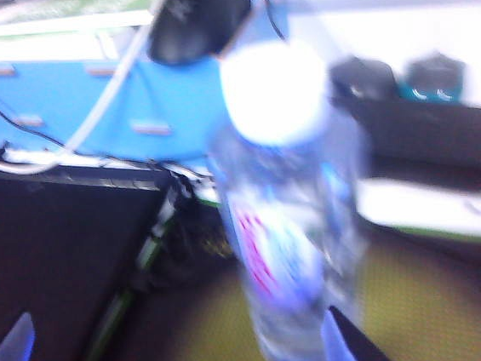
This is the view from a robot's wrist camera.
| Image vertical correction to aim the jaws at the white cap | up |
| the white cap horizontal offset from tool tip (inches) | right: 1.1 |
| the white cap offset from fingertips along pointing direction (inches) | 2.1 |
